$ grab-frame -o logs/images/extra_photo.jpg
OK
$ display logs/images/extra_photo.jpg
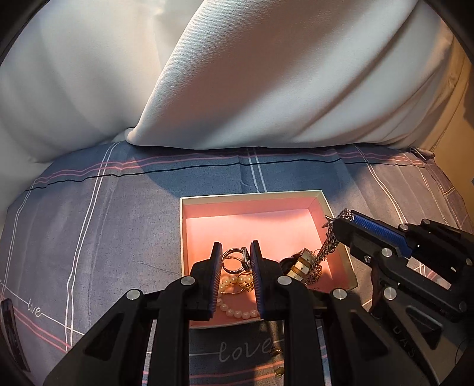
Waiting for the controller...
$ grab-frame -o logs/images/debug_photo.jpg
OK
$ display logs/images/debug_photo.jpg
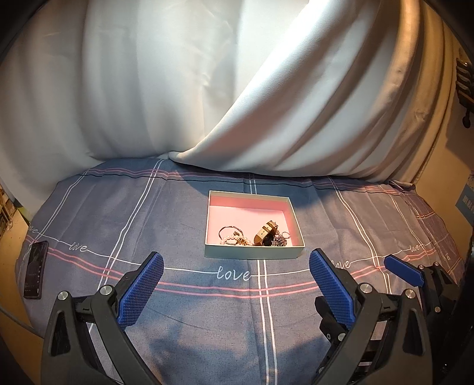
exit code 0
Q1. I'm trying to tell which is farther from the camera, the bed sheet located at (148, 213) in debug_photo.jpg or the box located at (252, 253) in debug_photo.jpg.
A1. The bed sheet

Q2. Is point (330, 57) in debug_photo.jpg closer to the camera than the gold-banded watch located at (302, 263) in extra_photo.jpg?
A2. No

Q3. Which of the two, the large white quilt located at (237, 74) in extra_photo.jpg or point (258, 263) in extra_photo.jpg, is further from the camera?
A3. The large white quilt located at (237, 74) in extra_photo.jpg

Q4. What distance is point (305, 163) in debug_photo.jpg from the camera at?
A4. 46.0 cm

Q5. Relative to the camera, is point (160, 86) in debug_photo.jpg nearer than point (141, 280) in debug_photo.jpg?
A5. No

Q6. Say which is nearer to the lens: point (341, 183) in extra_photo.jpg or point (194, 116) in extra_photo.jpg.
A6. Point (194, 116) in extra_photo.jpg

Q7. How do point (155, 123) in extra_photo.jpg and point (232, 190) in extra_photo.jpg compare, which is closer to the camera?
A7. Point (155, 123) in extra_photo.jpg

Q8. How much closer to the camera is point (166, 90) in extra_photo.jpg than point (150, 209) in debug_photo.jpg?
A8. 29.8 cm

